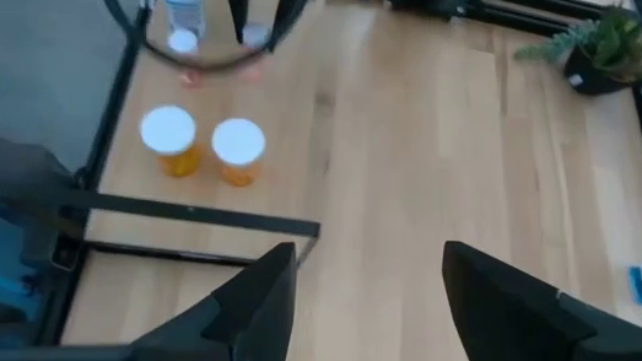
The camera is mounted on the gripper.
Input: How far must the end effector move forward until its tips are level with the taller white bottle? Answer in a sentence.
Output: Along where the gripper points, the separation between its tips and the taller white bottle is 35.0 cm.
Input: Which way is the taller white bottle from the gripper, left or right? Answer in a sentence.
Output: Aligning the TCP with the taller white bottle requires a shift to the left.
